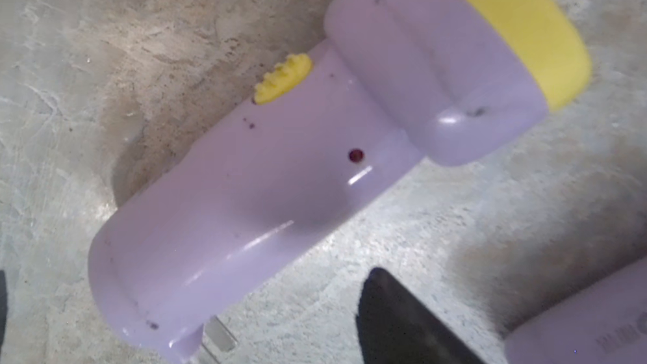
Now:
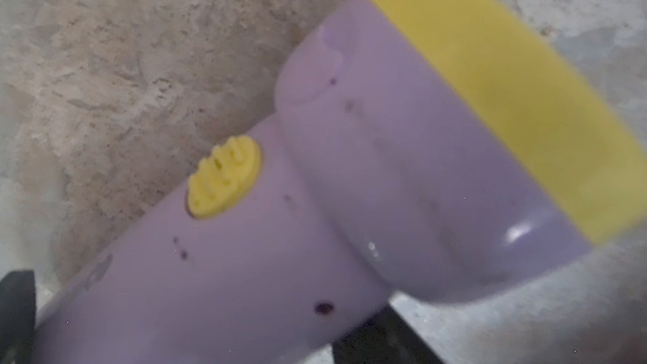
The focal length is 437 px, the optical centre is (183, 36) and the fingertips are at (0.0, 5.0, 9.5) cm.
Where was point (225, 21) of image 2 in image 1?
out of view
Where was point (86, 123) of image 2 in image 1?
[166, 75]
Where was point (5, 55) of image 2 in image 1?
[105, 16]
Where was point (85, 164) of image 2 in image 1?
[162, 109]
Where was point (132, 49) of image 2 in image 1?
[211, 13]
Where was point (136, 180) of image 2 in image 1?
[203, 123]
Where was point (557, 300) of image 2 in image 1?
[526, 221]
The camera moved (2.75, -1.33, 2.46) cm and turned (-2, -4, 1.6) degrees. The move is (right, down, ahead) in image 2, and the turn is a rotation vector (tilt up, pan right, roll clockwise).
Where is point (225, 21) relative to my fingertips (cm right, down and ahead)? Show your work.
Same point in image 1: out of view, so can't triangulate
Depth ≈ 9.4 cm
Right of the camera = (x − centre x) × depth / focal length = (225 − 183) × 9.4 / 437 = 0.9 cm
Down from the camera = (y − centre y) × depth / focal length = (21 − 36) × 9.4 / 437 = -0.3 cm
From the fingertips = (right, down, depth) − fingertips = (0.9, -0.3, 9.4) − (0.0, 5.0, 9.5) = (0.9, -5.3, -0.1) cm
Would the fingertips close on that exact spot? no
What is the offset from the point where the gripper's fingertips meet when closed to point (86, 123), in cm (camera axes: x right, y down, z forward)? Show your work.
Same point in image 1: (166, 75)
Lens distortion: small
With the camera's turn undone = (166, 75) rotated by (2, 4, -1.6) degrees = (197, 60)
Parallax in x = 197 − 86 = 111 px
Pixels from centre = 197 − 183 = 14 px
Depth = (focal length × move right − pixels from centre × move ahead) / parallax = (437 × 2.75 − 14 × 2.46) / 111 = (1201.75 − 34.44) / 111 = 1167.31 / 111 = 10.5 cm
Right of the camera ≈ -2.3 cm
Down from the camera ≈ 1.9 cm
From the fingertips = (right, down, depth) − fingertips = (-2.3, 1.9, 10.5) − (0.0, 5.0, 9.5) = (-2.3, -3.1, 1.0) cm
Would the fingertips close on that exact spot? no
